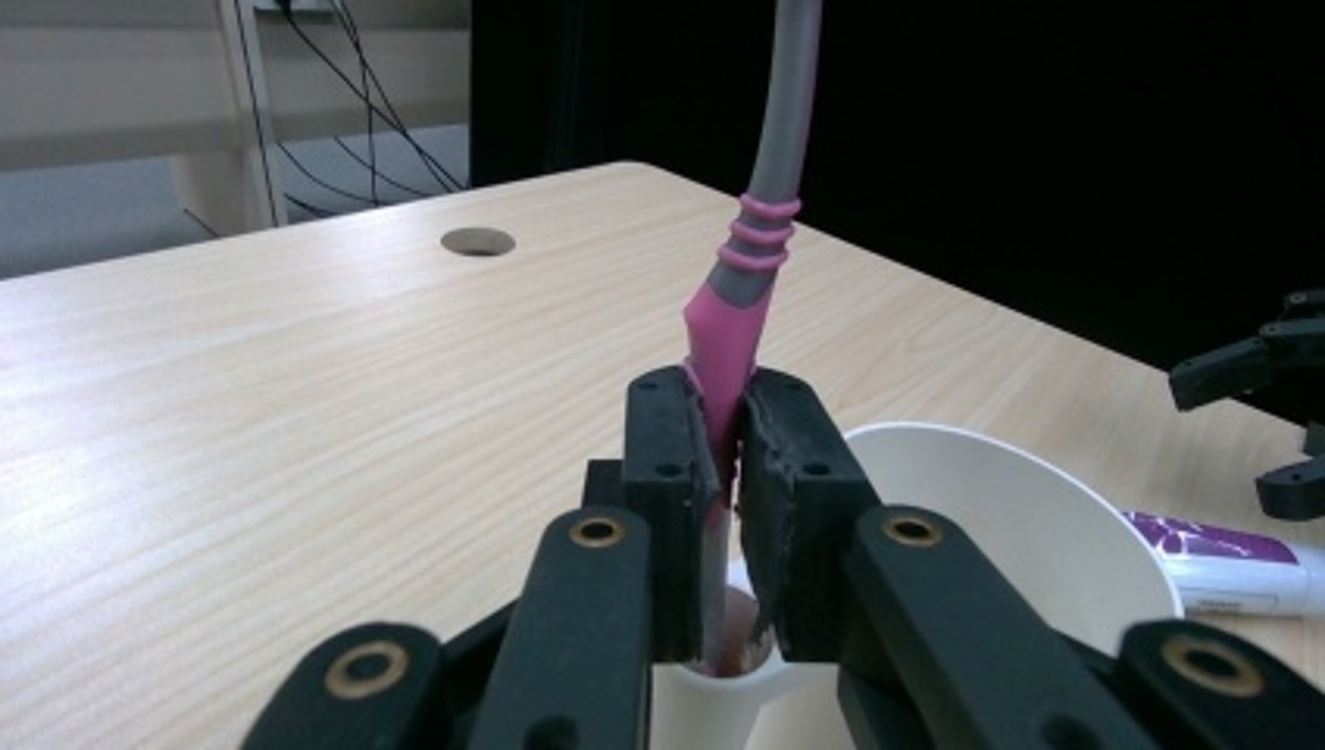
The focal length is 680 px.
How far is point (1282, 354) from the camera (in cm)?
30.5
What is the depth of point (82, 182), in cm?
158.0
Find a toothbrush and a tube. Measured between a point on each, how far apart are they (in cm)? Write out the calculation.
Toothbrush: pixel (729, 304), depth: about 9.3 cm
Tube: pixel (1239, 573), depth: about 25.6 cm
Offset in the image plane: about 22.6 cm
Depth offset = 25.6 - 9.3 = 16.3 cm
Straight-line distance = sqrt(offset in the image plane^2 + depth offset^2) = sqrt(22.6^2 + 16.3^2) = 27.9 cm
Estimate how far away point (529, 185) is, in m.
0.564
